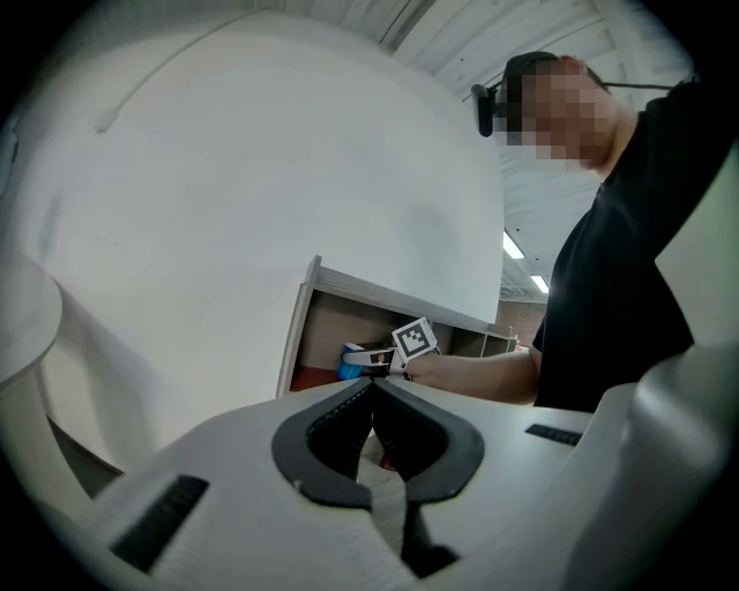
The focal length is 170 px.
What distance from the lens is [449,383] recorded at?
302mm

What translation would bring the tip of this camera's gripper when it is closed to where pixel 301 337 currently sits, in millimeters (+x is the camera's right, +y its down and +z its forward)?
(-184, 60, 315)

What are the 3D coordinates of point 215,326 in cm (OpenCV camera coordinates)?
(-37.2, 7.8, 33.4)

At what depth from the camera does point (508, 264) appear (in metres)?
3.251

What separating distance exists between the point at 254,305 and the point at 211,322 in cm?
11.8

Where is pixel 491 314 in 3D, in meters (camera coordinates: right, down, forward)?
(0.648, 0.113, 0.823)

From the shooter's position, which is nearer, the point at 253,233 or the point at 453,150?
the point at 253,233

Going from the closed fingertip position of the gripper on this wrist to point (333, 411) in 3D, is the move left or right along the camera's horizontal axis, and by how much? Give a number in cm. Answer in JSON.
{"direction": "left", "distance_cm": 2.5}

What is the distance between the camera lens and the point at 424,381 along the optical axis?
0.328 meters

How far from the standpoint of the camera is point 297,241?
416 millimetres

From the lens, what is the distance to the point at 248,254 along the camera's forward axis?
366mm

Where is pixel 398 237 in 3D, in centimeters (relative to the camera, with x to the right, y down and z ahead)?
(9.3, -18.4, 54.8)

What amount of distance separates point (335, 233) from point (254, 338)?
34.3cm

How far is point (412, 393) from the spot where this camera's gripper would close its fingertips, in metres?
0.027

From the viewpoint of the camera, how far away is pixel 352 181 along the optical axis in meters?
0.475

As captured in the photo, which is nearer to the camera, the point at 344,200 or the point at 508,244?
the point at 344,200

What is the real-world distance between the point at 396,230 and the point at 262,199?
0.400m

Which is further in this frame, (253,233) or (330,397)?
(253,233)

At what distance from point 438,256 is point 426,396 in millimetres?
623

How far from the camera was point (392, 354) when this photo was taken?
0.341 meters

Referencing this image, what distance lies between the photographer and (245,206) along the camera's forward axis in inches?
13.97

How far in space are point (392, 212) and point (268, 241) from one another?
0.379 m

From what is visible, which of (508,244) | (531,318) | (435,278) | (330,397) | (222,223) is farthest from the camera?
(531,318)

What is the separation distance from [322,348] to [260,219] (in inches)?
14.54

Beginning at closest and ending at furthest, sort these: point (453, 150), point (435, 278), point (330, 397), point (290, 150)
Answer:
point (330, 397), point (290, 150), point (435, 278), point (453, 150)

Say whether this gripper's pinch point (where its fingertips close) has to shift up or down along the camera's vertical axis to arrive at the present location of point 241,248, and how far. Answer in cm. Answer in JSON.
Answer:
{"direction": "up", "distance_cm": 16.2}

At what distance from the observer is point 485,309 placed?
79.2 centimetres
